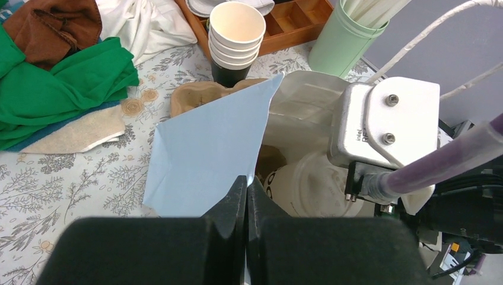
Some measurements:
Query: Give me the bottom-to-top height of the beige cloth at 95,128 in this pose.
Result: 4.0 cm
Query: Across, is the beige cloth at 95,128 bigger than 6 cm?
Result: no
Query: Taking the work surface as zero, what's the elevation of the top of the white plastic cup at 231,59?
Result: 12.1 cm
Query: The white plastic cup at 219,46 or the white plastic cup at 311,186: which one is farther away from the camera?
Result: the white plastic cup at 219,46
